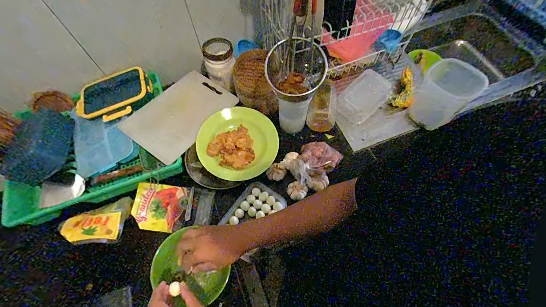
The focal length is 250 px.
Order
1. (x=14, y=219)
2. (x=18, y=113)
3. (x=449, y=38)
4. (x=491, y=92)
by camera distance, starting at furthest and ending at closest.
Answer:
(x=449, y=38) → (x=491, y=92) → (x=18, y=113) → (x=14, y=219)

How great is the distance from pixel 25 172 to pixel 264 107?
2.111 ft

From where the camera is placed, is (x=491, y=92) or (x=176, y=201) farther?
(x=491, y=92)

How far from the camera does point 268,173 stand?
2.304ft

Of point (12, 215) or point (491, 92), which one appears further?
point (491, 92)

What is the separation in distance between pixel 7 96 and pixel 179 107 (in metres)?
0.47

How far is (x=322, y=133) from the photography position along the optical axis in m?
0.79

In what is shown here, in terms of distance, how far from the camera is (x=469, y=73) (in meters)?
0.69

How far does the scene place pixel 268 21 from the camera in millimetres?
776

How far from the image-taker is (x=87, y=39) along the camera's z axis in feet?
2.24

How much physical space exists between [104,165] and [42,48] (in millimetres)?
339

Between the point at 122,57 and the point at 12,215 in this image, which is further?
the point at 122,57

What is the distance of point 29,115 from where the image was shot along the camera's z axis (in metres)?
0.72

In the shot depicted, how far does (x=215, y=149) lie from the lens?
2.300 feet

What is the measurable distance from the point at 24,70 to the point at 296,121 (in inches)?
29.90

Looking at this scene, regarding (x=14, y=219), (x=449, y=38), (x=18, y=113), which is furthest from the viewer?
(x=449, y=38)

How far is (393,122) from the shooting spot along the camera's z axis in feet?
2.61

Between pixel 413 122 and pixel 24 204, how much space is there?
107.6 centimetres

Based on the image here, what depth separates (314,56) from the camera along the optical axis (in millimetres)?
672

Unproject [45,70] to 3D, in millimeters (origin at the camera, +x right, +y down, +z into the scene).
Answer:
(-633, -231, 706)

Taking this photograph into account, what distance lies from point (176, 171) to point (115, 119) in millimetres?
239

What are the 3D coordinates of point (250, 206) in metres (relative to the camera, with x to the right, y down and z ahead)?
(-0.061, 0.140, 0.675)

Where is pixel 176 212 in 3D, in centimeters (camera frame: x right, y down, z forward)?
(-26.3, 16.1, 69.5)
